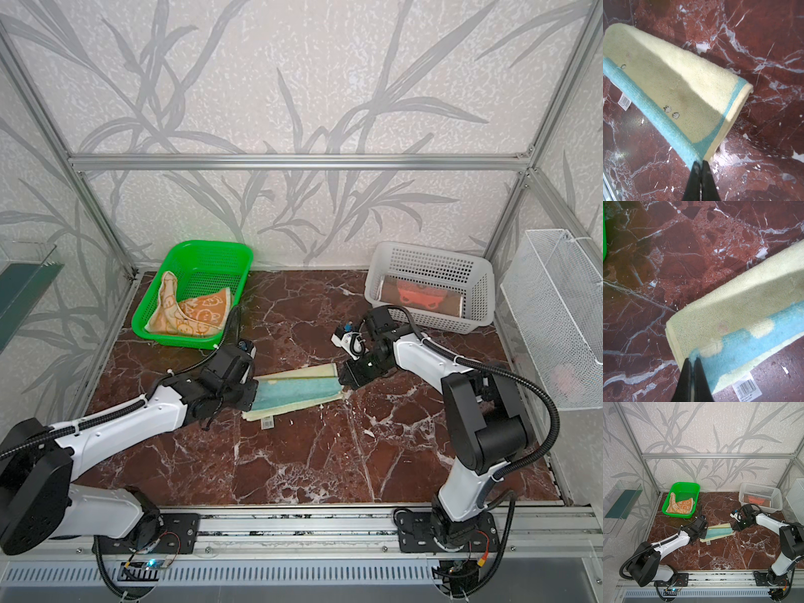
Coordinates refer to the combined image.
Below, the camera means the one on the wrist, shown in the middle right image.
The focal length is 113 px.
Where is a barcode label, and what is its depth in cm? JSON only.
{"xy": [746, 386], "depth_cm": 15.2}
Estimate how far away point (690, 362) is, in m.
0.087
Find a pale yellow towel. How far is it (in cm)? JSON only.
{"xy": [768, 291], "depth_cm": 14.9}
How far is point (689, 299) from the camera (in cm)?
17.0
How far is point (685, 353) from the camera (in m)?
0.126
